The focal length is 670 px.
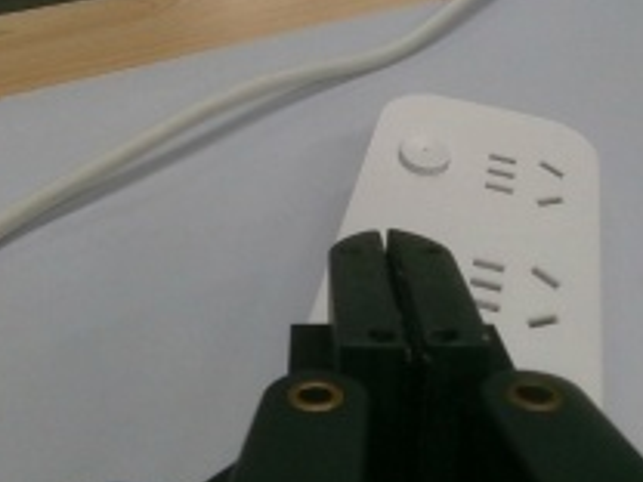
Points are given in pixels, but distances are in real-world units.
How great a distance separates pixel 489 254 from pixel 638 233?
8.2 centimetres

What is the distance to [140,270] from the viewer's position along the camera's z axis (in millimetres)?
198

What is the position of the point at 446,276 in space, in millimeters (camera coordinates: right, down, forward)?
(17, 5, 94)

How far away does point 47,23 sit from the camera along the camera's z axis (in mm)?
320

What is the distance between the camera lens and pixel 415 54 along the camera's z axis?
28.5cm

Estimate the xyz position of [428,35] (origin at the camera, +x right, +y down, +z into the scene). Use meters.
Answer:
(0.045, -0.087, 0.287)

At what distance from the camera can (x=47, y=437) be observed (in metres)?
0.162

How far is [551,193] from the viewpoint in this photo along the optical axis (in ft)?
0.616

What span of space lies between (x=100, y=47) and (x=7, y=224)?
137 mm

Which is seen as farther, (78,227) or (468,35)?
(468,35)

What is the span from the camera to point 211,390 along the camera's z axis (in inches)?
6.84

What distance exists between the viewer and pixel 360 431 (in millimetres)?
65

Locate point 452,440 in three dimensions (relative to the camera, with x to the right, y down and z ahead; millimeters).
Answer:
(15, 23, 78)

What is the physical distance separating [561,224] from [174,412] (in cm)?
11.3

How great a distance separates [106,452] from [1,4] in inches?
60.82

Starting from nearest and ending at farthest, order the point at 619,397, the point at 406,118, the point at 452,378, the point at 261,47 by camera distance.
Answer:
the point at 452,378
the point at 619,397
the point at 406,118
the point at 261,47

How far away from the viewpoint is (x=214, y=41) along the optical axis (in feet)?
1.045

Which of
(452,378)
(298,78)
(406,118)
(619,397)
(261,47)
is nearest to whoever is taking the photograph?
(452,378)

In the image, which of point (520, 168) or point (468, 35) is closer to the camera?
point (520, 168)

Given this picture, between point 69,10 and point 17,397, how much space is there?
0.742 feet

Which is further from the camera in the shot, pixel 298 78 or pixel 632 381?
pixel 298 78

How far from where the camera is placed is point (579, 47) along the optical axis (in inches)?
11.73

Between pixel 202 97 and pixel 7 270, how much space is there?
0.323ft
